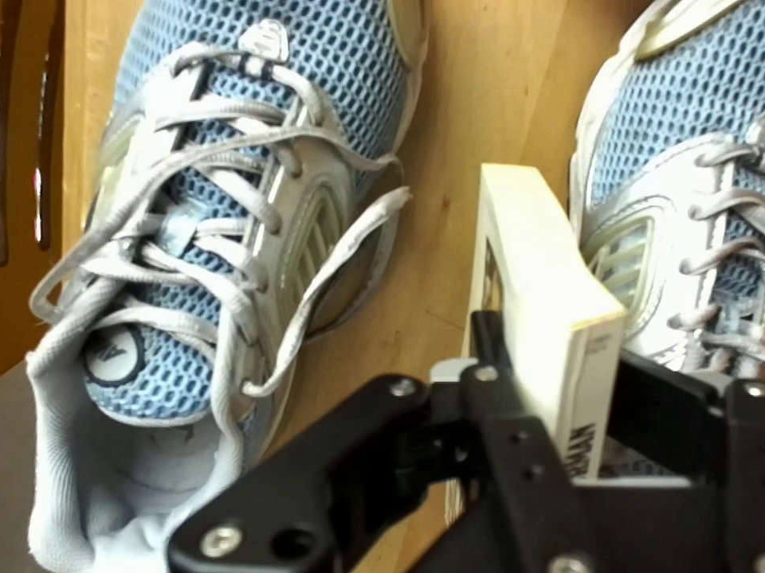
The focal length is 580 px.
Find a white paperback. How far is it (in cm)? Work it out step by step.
Location: (532, 281)
Edges: (506, 341), (600, 284)
Apparent span = √((600 - 506)² + (341 - 284)²) = 110 px
Physical span ≈ 2.5 cm
Distance from the camera = focal length · physical span / apparent span = 580 · 2.5 / 110 = 13.2 cm
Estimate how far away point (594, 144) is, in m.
0.23
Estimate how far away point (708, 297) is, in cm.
18.9
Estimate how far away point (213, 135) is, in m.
0.17
